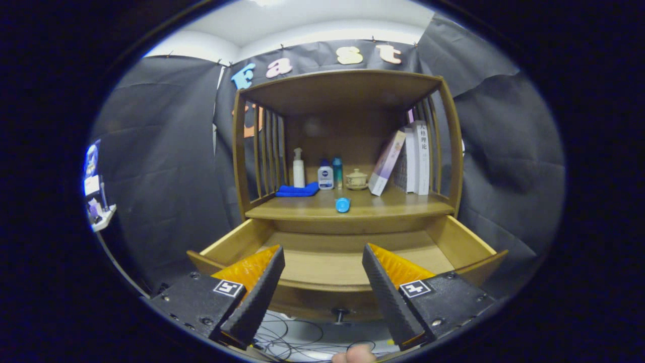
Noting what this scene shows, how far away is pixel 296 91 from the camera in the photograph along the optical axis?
1.291ft

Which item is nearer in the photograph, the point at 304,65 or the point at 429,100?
the point at 429,100

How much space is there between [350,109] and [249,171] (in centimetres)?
79.5

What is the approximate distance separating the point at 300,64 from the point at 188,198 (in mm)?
1420

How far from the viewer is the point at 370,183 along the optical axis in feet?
1.903

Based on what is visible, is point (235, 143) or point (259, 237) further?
point (259, 237)

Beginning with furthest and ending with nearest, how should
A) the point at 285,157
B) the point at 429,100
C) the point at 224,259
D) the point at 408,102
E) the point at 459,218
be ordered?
the point at 459,218 → the point at 285,157 → the point at 408,102 → the point at 429,100 → the point at 224,259

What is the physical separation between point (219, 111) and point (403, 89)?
131.8 centimetres

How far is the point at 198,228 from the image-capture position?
2.771ft

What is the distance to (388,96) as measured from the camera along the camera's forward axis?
428 millimetres

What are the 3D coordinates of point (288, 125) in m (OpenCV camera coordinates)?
(-0.167, -0.292, 0.658)

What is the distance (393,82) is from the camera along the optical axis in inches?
12.88

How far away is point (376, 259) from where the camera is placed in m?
0.111

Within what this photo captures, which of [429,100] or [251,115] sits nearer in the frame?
[429,100]

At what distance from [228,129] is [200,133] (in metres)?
0.237

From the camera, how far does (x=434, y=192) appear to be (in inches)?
16.26

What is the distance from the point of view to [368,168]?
650mm

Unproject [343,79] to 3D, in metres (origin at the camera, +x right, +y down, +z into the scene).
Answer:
(0.044, -0.308, 0.335)

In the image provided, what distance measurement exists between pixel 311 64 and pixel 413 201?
1287 millimetres

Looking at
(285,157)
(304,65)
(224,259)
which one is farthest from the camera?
(304,65)

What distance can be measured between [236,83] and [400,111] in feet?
4.558

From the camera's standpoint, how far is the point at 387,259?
0.361ft

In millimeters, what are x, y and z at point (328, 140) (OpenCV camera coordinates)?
(7, -206, 651)
